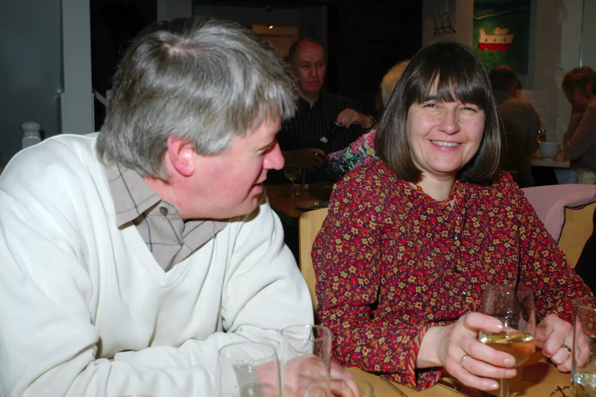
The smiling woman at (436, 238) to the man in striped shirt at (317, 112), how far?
2.00 meters
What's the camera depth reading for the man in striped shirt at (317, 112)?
3.53 meters
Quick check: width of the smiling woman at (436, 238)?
0.42 meters
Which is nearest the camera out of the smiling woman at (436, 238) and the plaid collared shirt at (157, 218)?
the plaid collared shirt
